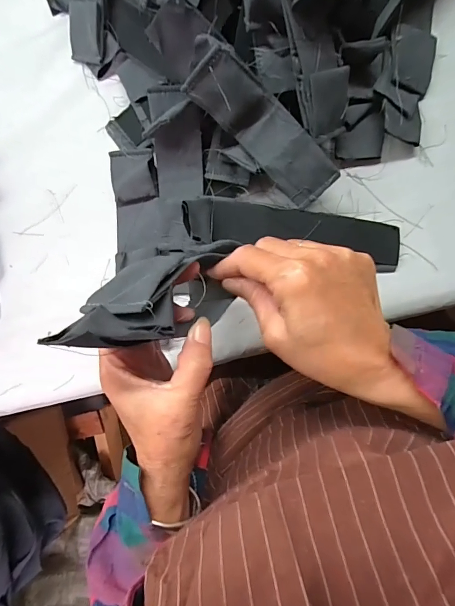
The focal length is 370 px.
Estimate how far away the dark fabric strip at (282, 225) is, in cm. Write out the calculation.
Endpoints: (183, 214), (398, 250)
Actual size ≈ 20.2 cm
Apparent size = √((398 - 183)² + (250 - 214)²) = 218 px
Depth = focal length × actual size / apparent size = 370 × 20.2 / 218 = 34.3 cm
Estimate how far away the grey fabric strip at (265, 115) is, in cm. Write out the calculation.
Endpoints: (195, 39), (327, 189)
Actual size ≈ 16.9 cm
Apparent size = √((327 - 195)² + (189 - 39)²) = 200 px
Depth = focal length × actual size / apparent size = 370 × 16.9 / 200 = 31.3 cm
